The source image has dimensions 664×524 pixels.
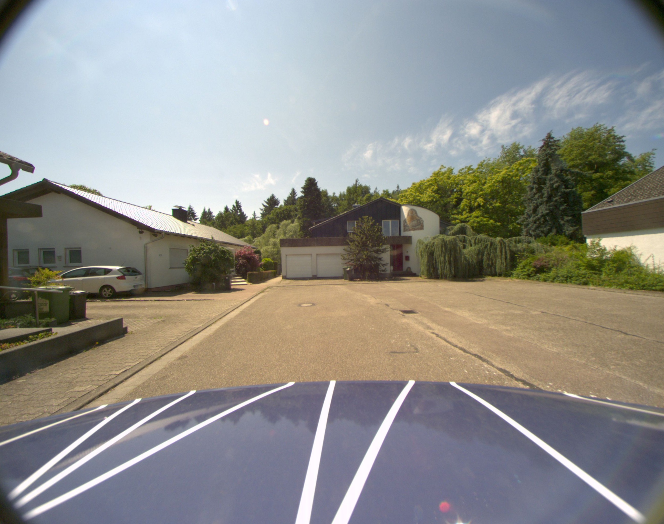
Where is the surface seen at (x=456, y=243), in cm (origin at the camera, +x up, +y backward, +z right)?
(141, -1600, 844)

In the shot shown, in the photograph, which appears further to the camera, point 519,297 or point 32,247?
point 32,247

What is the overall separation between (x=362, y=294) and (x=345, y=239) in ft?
30.2

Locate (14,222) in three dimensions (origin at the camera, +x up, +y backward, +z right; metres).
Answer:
(1.33, -7.37, -10.07)

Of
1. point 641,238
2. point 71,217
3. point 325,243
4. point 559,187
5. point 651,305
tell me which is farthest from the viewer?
point 559,187

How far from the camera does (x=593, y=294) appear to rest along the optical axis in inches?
387

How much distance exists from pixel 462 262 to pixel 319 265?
11.2 metres

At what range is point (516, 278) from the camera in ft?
51.8

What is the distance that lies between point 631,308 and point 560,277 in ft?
21.6

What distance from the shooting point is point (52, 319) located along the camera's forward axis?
249 inches

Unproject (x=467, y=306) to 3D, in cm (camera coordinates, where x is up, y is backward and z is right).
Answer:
(-151, -847, 489)

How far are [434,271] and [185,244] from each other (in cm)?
1841

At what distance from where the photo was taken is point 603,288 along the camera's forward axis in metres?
10.7

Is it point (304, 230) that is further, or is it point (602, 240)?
point (304, 230)

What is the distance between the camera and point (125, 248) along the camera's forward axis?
13383 mm

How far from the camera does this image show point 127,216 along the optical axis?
13.7m

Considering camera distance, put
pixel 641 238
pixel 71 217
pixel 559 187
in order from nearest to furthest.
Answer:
pixel 641 238, pixel 71 217, pixel 559 187

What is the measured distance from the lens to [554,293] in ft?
34.3

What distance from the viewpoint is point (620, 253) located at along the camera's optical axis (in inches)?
467

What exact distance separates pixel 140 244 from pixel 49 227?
5.35m

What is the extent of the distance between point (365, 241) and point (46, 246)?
64.8 ft

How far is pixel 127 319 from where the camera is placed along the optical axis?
24.7 feet

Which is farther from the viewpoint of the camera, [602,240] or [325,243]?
[325,243]
